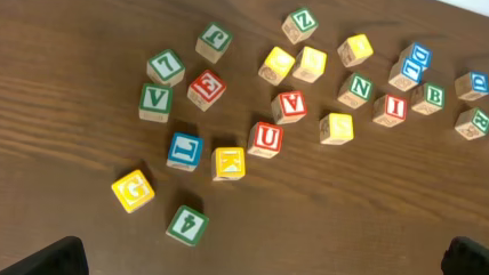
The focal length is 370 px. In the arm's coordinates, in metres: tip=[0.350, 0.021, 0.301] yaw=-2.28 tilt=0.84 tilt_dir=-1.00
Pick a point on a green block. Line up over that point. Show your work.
Green block: pixel (189, 223)
Spot straight below the gripper: (167, 256)
Gap right in the image: about 0.016 m
Gap up in the image: about 0.032 m
Image right, in the arm's axes = (cos(yaw), sin(yaw)) = (cos(-2.28), sin(-2.28)) = (-0.651, -0.759)
Image up, in the arm's axes = (-sin(yaw), cos(yaw)) = (0.759, -0.651)
Move = gap right * image right + gap up * image up = 0.016 * (-0.651, -0.759) + 0.032 * (0.759, -0.651) = (0.014, -0.033) m
Goal = tip + move = (0.350, 0.021) + (0.014, -0.033) = (0.364, -0.012) m
Distance to move = sqrt(0.014^2 + (-0.033)^2) = 0.036 m
Lined up before the move (within 0.02 m)? 0.036 >= 0.02, so no
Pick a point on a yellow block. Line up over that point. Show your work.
Yellow block: pixel (230, 155)
Spot straight below the gripper: (167, 256)
Gap right in the image: about 0.054 m
Gap up in the image: about 0.102 m
Image right, in the arm's axes = (cos(yaw), sin(yaw)) = (cos(-2.28), sin(-2.28)) = (-0.651, -0.759)
Image up, in the arm's axes = (-sin(yaw), cos(yaw)) = (0.759, -0.651)
Move = gap right * image right + gap up * image up = 0.054 * (-0.651, -0.759) + 0.102 * (0.759, -0.651) = (0.042, -0.107) m
Goal = tip + move = (0.350, 0.021) + (0.042, -0.107) = (0.392, -0.086) m
Distance to move = sqrt(0.042^2 + (-0.107)^2) = 0.115 m
Lined up before the move (within 0.02 m)? 0.115 >= 0.02, so no
